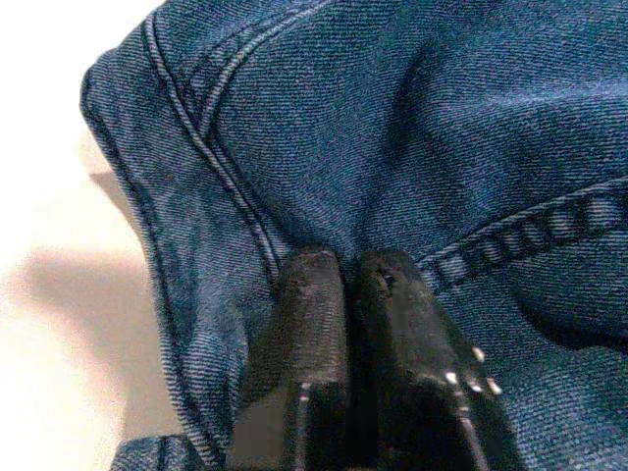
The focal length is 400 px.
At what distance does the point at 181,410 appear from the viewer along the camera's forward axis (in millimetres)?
77

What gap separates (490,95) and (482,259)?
39 millimetres

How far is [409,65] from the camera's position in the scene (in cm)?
10.1

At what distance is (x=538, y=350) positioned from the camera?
0.300ft

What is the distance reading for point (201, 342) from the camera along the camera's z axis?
8.3cm

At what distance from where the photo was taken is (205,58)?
0.088m

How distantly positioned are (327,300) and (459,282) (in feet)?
0.154

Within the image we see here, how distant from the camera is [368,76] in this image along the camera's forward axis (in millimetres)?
97

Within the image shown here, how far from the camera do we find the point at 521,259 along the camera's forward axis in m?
0.093

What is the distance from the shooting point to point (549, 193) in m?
0.089

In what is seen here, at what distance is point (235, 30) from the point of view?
9.0 cm

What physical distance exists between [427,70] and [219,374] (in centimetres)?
8.5

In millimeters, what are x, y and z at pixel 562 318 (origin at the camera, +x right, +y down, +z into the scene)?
(55, 19, 89)

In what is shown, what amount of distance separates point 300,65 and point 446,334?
2.48 inches

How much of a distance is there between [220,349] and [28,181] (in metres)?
0.077

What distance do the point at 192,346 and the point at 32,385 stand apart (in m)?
0.038

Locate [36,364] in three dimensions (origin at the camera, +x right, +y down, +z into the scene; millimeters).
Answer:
(-63, 29, 89)

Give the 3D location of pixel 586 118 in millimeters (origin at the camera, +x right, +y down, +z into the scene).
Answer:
(58, -25, 85)
